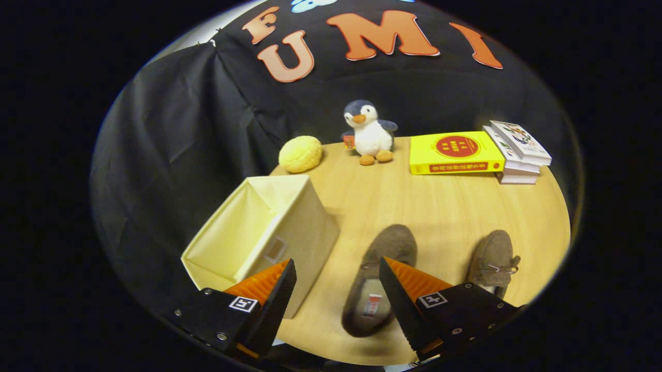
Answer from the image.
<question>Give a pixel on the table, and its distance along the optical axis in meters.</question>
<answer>(x=445, y=217), 0.303 metres</answer>
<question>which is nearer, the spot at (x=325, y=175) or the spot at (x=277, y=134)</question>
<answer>The spot at (x=325, y=175).</answer>
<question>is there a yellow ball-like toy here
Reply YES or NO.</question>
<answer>YES.</answer>
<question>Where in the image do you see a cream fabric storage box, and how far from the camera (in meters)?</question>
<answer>(x=258, y=232), 0.400 metres</answer>
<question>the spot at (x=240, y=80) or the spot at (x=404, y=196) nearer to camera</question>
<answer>The spot at (x=404, y=196).</answer>
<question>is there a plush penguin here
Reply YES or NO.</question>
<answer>YES.</answer>
